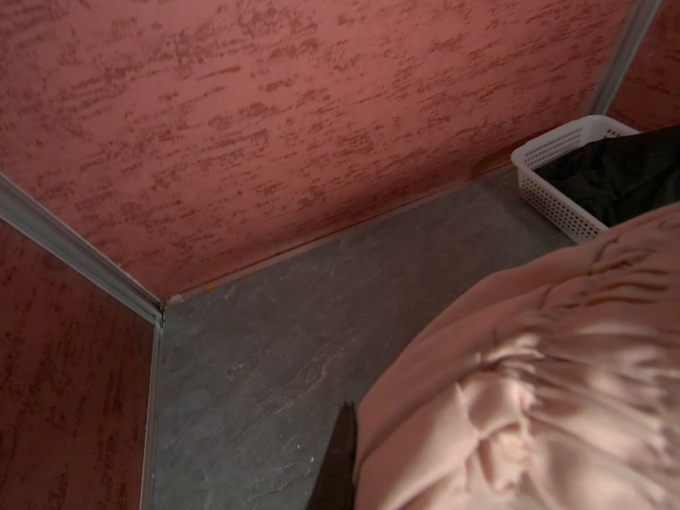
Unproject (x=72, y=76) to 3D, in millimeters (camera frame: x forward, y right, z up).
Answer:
(414, -351, 220)

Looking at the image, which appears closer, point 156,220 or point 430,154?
point 156,220

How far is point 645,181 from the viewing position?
0.517 metres

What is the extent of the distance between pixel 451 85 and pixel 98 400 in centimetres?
83.3

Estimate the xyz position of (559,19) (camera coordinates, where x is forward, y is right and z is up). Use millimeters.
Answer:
(550, 433, 432)

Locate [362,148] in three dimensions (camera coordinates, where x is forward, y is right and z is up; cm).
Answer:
(61.7, 5.0, 20.9)

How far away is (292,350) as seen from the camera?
1.939 ft

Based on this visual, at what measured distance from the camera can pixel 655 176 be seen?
0.505 m

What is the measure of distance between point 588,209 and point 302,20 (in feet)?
1.971

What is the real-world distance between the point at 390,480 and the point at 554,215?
715 mm

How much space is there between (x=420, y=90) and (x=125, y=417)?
31.31 inches

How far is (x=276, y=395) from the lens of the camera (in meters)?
0.547

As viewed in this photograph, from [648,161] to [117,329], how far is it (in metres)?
1.066

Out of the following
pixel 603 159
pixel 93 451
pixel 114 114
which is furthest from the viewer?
pixel 603 159

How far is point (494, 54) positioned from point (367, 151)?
0.299 meters

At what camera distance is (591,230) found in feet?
1.704

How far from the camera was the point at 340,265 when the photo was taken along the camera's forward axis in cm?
68.5

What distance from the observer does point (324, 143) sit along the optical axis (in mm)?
585

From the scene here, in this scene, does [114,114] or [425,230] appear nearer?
[114,114]

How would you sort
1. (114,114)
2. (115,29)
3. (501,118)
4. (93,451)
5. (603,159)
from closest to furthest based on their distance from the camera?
(115,29) → (114,114) → (93,451) → (603,159) → (501,118)

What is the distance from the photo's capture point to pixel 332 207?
710 mm

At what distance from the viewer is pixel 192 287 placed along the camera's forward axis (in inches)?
29.66

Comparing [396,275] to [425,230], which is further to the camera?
[425,230]
